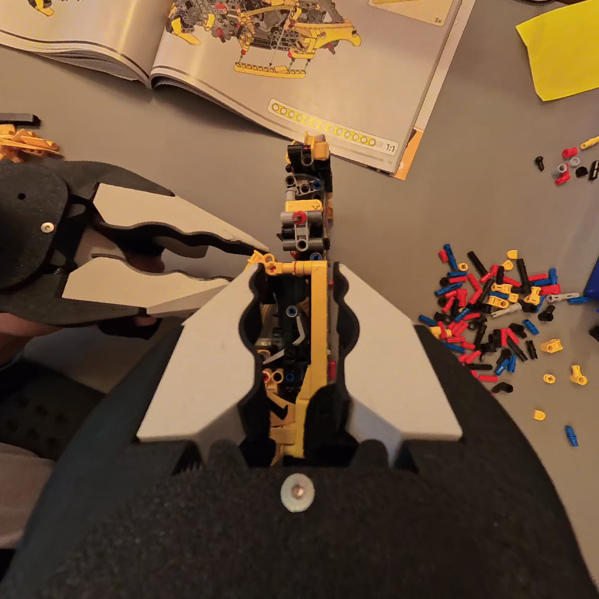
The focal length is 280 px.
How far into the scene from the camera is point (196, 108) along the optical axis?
0.914ft

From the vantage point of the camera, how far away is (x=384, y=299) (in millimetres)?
105

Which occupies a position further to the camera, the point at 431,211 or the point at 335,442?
the point at 431,211

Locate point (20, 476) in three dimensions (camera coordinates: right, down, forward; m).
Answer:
(-0.241, 0.153, 0.252)

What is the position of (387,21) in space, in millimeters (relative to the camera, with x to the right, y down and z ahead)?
(84, -263, 265)

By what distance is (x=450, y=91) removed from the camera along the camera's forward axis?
26.1cm

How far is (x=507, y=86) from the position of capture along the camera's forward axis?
10.15 inches

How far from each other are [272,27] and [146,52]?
4.65 inches

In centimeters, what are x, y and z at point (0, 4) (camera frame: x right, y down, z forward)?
(-30.2, -29.9, 28.9)

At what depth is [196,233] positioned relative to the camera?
165 millimetres

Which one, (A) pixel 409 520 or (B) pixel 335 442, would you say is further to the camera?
(B) pixel 335 442

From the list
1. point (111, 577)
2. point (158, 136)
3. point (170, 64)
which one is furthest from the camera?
point (158, 136)

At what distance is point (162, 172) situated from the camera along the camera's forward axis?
0.920 ft

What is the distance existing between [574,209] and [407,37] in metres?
0.221

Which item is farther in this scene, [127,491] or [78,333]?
[78,333]

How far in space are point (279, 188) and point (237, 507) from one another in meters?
0.266

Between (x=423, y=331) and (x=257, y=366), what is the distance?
0.053m

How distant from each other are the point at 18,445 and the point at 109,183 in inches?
10.61

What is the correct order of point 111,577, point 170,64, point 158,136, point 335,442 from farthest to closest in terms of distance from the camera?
point 158,136, point 170,64, point 335,442, point 111,577

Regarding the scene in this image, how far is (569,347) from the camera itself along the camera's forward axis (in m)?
0.251

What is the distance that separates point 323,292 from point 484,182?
0.719ft

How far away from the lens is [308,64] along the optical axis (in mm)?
268

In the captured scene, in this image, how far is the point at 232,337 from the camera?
0.294ft
